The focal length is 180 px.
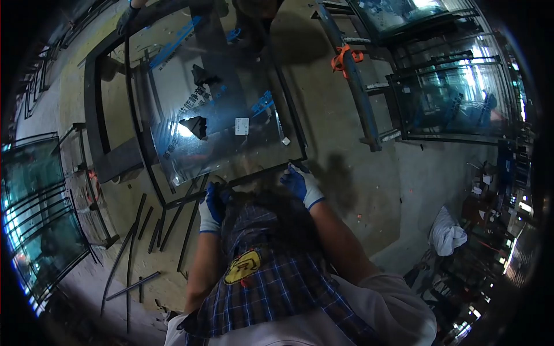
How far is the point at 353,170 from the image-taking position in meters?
1.359

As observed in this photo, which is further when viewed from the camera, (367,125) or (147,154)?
(367,125)

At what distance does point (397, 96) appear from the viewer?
103.5 cm

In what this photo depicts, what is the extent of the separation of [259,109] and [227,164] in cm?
74.1

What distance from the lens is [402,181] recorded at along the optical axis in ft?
5.132

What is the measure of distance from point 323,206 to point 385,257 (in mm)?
2062

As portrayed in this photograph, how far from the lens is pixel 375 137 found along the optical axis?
109.7cm

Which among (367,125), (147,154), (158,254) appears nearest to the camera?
(147,154)

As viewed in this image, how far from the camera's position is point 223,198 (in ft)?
1.838

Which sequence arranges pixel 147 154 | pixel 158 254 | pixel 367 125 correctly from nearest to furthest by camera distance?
pixel 147 154 → pixel 367 125 → pixel 158 254

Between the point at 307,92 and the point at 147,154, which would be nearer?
the point at 147,154

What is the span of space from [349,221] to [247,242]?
1268 millimetres

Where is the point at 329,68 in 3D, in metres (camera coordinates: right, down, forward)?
(0.462, -0.906, 1.202)

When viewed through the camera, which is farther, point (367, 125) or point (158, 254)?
point (158, 254)

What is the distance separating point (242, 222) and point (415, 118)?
1.650m

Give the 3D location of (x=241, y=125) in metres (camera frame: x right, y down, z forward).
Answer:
(-0.094, -0.156, 0.503)

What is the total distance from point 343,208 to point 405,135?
0.819 m

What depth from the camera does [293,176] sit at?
21.77 inches

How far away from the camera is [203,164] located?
1.149 meters

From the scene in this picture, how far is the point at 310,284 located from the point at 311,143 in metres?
1.185

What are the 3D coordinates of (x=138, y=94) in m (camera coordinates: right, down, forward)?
(-0.826, -0.518, 0.765)

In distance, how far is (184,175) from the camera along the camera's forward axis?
0.953 metres

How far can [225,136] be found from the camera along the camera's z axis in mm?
1081
